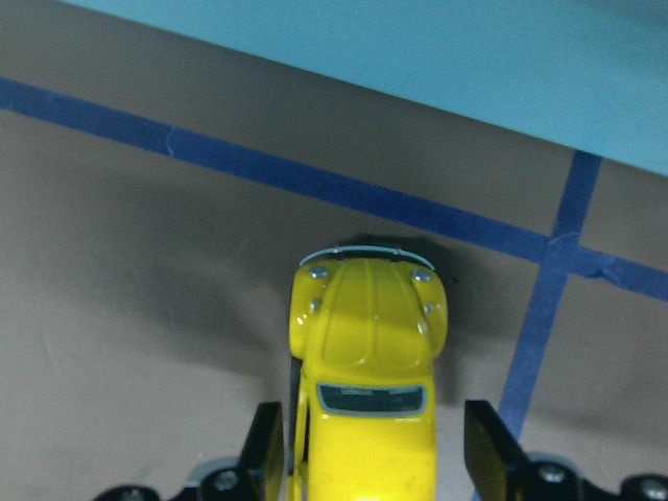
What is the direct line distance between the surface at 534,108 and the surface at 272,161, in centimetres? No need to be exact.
Roughly 8 cm
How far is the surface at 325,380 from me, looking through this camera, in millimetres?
Roughly 136 mm
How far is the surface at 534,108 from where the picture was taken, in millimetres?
Roughly 140 mm
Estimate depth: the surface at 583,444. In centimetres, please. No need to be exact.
Roughly 17 cm
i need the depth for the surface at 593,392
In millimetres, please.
Roughly 169 mm
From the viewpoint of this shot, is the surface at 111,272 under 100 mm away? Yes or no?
No
